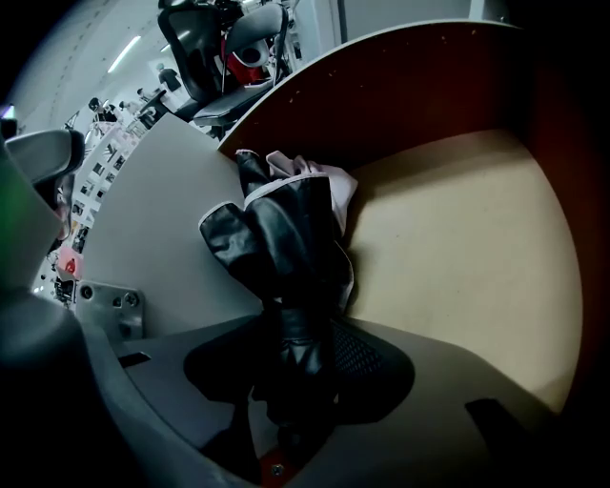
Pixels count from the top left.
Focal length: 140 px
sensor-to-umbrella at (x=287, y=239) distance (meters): 0.083
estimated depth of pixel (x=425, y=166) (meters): 0.086
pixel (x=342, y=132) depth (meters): 0.091
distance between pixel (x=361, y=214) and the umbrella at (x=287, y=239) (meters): 0.067
